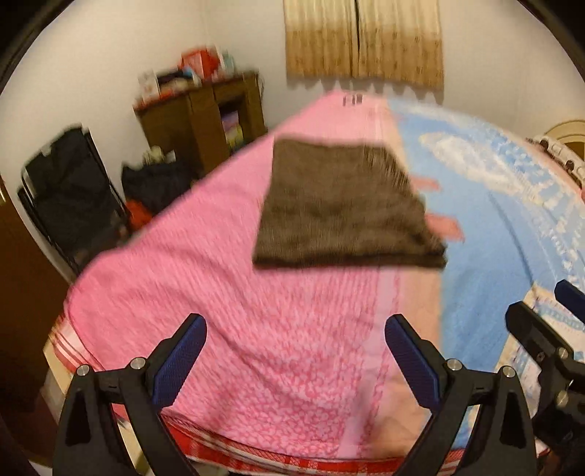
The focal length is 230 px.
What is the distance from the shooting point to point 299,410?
13.5 cm

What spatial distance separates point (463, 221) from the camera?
24.7cm

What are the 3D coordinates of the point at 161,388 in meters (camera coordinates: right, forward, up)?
(-0.047, 0.058, -0.047)

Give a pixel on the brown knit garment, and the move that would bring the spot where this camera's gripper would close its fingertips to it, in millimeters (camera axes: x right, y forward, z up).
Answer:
[343, 204], offset (57, 118, 89)

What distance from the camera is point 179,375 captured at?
7.4 cm

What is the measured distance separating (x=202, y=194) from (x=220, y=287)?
20.4 centimetres

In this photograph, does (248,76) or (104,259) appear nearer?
(104,259)

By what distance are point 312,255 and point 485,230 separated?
25.5 cm

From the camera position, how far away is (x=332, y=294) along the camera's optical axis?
196 mm

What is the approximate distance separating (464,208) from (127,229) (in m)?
1.769

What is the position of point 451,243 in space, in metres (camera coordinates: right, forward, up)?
(0.189, 0.222, 0.011)

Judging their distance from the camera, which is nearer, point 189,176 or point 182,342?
point 182,342

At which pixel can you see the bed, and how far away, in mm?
(227,329), 178 mm

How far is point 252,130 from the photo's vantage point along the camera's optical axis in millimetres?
2039

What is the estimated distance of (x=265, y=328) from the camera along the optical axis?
0.179 m

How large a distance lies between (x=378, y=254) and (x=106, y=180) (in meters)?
1.587

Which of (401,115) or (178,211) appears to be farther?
(401,115)

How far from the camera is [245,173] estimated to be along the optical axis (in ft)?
1.231

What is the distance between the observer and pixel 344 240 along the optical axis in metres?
0.220
